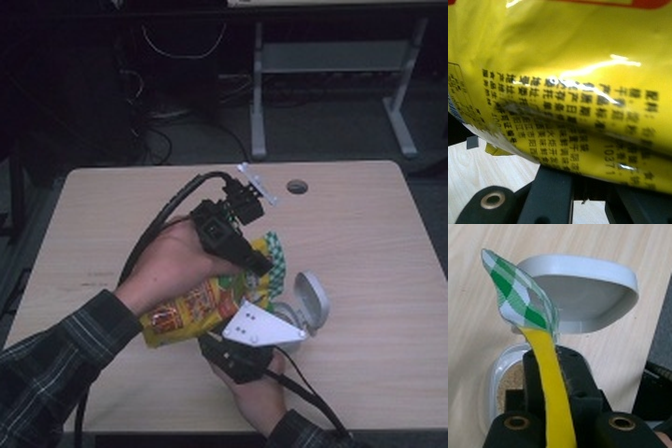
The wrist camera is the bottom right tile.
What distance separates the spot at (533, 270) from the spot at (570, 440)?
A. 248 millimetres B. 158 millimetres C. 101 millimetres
C
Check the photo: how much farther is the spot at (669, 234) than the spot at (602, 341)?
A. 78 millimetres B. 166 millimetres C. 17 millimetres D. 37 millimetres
A
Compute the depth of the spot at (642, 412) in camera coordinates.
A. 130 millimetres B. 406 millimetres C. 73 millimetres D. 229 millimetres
B
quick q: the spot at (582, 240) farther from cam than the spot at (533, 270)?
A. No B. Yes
B
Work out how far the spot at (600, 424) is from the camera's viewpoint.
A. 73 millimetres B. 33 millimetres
A
